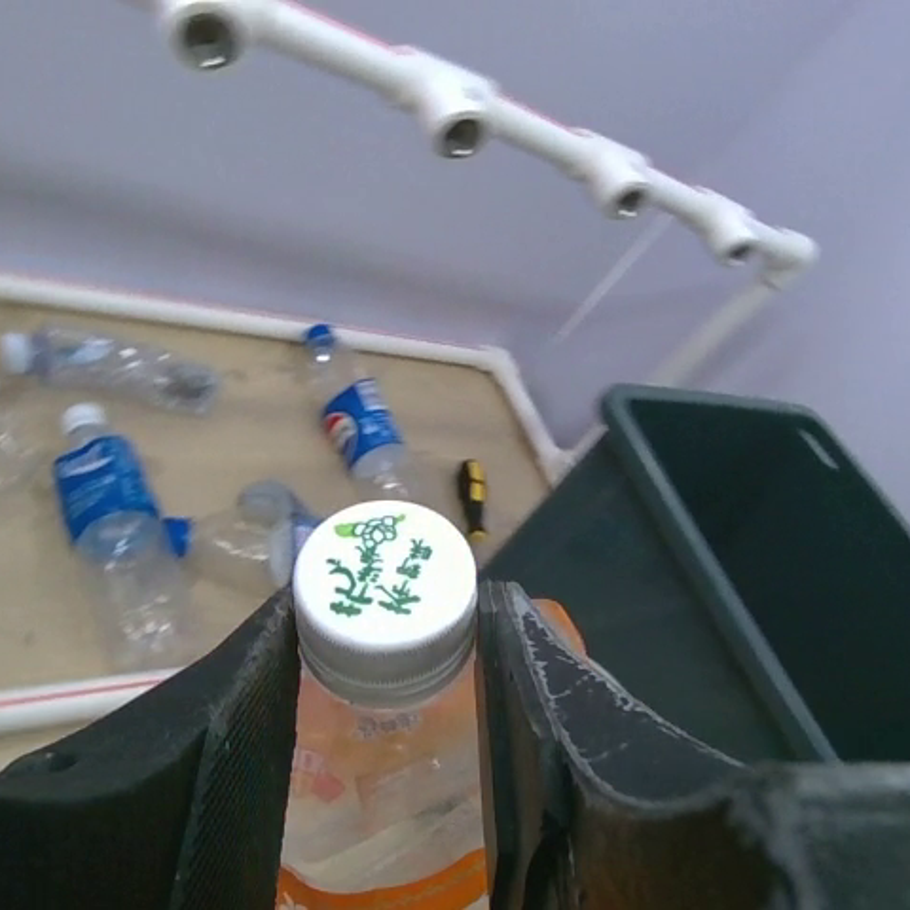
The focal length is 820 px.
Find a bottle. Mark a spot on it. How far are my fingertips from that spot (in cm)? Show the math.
Where the fingertips would meet: at (403, 594), depth ≈ 14.8 cm
Bottle: at (74, 359), depth ≈ 68.3 cm
Ahead = object depth - fingertip depth = 68.3 - 14.8 = 53.5 cm
Right of the fingertips ≈ -30.3 cm
Down from the fingertips ≈ -10.8 cm
Distance = sqrt(ahead^2 + right^2 + down^2) = sqrt(53.5^2 + (-30.3)^2 + (-10.8)^2) = 62.4 cm
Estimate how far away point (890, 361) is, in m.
0.797
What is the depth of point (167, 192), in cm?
70.4
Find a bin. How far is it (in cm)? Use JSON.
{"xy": [787, 573], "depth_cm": 62.9}
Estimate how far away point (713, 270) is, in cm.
94.8
